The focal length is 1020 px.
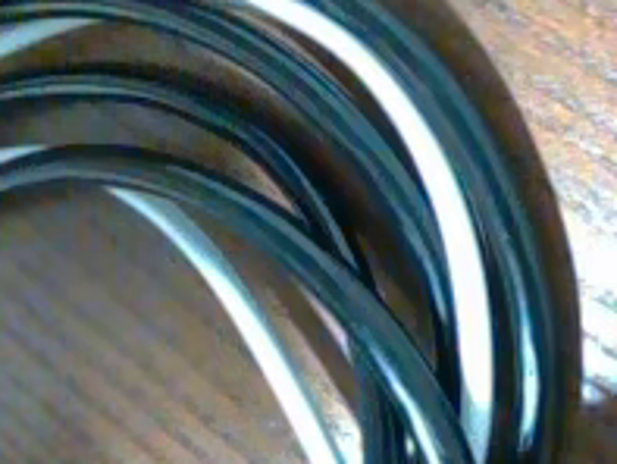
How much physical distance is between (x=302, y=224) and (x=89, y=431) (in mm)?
43

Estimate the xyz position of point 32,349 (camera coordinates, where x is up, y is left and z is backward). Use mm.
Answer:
(-15, 33, -131)

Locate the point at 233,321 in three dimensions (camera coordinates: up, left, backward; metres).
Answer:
(-0.010, 0.008, -0.113)

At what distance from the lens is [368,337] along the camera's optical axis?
95 millimetres

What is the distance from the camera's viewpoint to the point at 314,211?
10.3cm

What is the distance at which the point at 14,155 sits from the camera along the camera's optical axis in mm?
124

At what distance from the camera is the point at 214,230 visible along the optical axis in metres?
0.112

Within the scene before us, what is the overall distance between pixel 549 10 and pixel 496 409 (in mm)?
37

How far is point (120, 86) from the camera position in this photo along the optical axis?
11.4 centimetres

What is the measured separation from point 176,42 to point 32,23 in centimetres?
1.8

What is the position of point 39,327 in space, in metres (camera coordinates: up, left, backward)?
(-0.012, 0.032, -0.130)

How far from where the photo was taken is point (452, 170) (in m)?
0.094

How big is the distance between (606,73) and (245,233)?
39 mm

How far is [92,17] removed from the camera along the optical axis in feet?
0.370

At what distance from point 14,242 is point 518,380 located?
68 mm

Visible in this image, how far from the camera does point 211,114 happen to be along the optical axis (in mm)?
108

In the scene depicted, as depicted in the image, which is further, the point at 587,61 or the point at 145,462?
the point at 145,462

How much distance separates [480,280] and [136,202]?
0.043 meters

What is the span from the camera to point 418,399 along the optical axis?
3.65 inches

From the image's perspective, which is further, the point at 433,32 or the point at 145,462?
the point at 145,462

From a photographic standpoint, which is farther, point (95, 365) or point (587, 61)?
point (95, 365)
